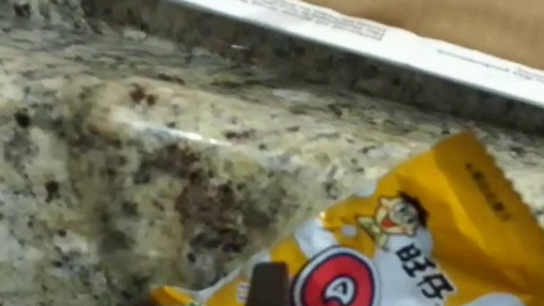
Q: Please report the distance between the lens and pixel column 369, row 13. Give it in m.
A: 0.281m
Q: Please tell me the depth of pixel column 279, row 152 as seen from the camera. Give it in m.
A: 0.187m
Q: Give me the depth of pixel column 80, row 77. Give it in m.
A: 0.204m
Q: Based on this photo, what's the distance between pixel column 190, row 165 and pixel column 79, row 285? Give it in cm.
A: 5.5cm
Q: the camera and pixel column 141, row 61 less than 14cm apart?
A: No
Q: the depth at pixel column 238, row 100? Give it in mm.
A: 206mm
